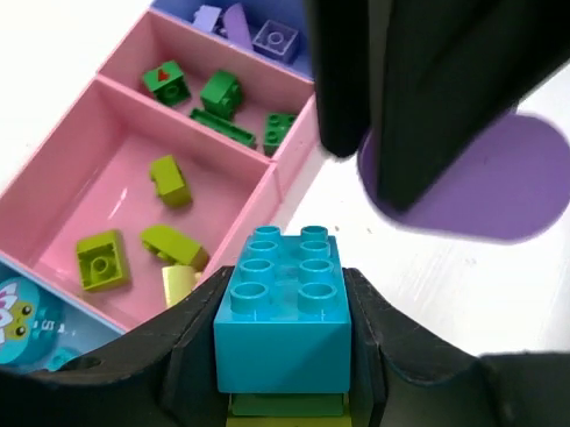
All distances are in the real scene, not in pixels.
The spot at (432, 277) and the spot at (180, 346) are 31 cm apart.
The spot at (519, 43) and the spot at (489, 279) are 29 cm apart.
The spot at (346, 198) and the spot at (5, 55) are 37 cm apart.
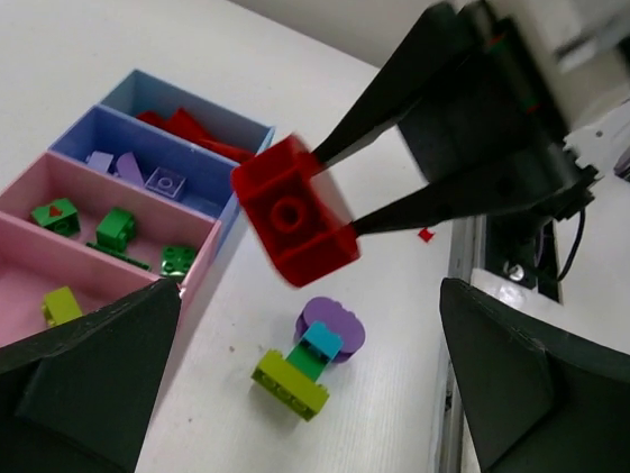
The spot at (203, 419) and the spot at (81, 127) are 29 cm apart.
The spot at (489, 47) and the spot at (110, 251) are 37 cm apart.
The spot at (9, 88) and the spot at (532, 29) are 56 cm apart.
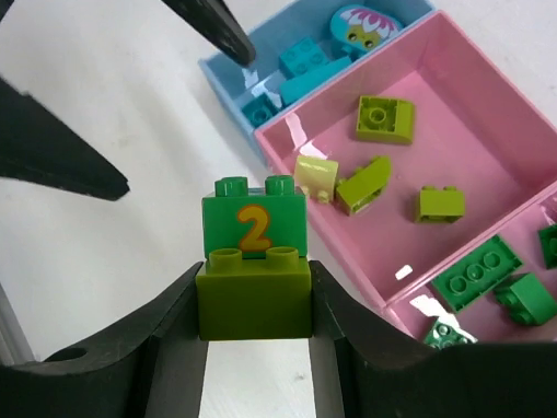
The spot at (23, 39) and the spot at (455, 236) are 46 cm apart.
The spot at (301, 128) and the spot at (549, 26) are 24 cm apart.
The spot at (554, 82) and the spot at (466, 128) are 9 cm apart.
